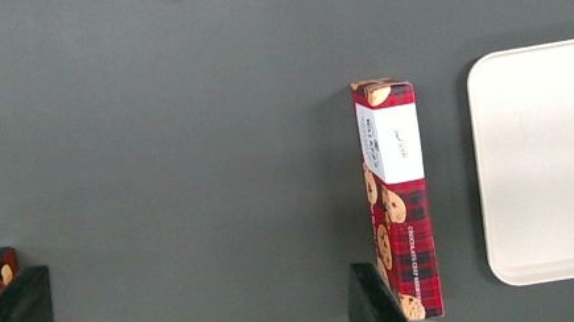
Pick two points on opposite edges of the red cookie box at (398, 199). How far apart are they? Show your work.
Actual size ≈ 23.6 cm
Edge pixels: (381, 79), (415, 318)
Size in the image = √((415 − 381)² + (318 − 79)²) = 241 px
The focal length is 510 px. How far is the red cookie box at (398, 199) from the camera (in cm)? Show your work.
Distance = focal length × actual size ÷ size in the image = 510 × 23.6 ÷ 241 = 49.9 cm
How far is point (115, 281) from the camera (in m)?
0.60
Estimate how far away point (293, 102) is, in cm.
56.9
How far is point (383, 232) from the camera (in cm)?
53.1
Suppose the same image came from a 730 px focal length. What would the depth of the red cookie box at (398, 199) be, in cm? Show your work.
Distance = focal length × actual size ÷ size in the image = 730 × 23.6 ÷ 241 = 71.5 cm
